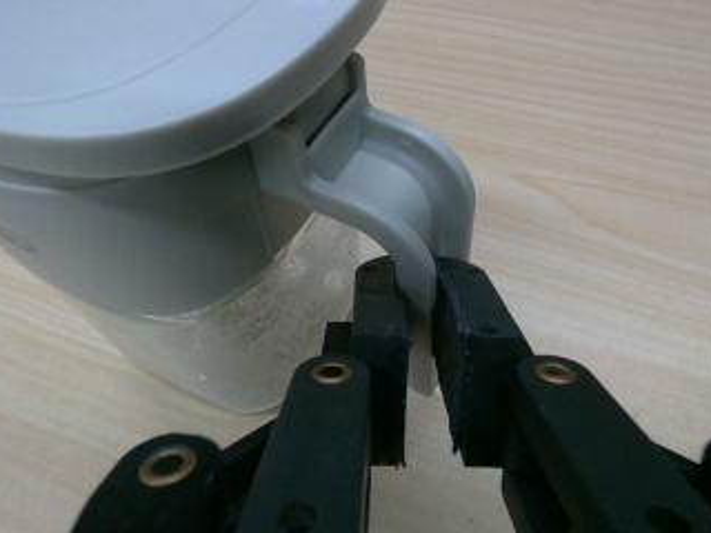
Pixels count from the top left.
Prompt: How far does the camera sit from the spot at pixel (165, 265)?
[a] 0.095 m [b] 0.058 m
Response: [a] 0.095 m

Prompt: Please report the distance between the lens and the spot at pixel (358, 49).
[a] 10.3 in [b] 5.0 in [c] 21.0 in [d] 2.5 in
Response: [a] 10.3 in

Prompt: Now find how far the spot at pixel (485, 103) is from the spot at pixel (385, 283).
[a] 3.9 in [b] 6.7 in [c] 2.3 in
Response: [b] 6.7 in

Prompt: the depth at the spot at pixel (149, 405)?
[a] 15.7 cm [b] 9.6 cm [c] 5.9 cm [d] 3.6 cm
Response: [a] 15.7 cm

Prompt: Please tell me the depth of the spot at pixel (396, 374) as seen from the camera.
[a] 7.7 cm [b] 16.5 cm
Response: [a] 7.7 cm

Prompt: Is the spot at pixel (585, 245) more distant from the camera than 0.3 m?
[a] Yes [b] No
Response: [b] No

